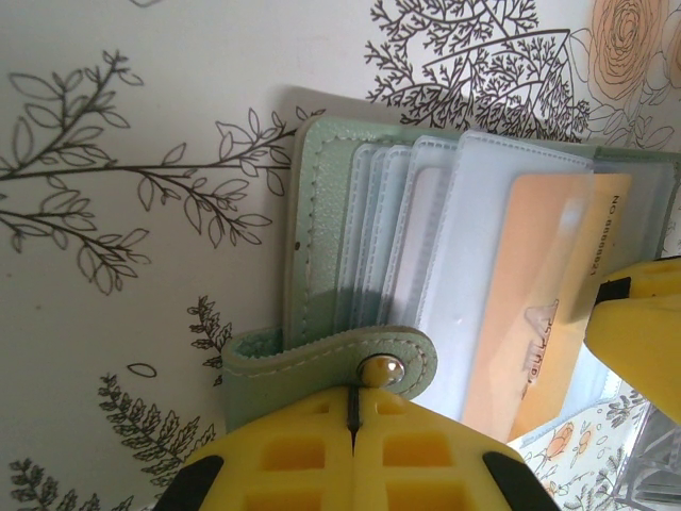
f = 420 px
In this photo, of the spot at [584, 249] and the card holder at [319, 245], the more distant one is the spot at [584, 249].
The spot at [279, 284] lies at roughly 8.2 cm from the camera.
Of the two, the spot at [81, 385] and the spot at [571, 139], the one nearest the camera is the spot at [81, 385].
